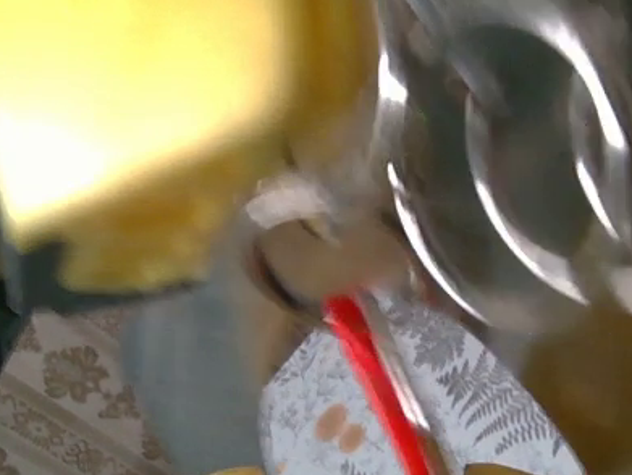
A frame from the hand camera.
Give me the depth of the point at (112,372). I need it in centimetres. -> 72.3
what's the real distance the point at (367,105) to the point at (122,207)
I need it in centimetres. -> 2.6
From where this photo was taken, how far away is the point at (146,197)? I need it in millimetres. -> 62
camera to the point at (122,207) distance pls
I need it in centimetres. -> 6.3
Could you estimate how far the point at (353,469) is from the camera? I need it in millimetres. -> 533
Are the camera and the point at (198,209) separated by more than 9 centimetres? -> no
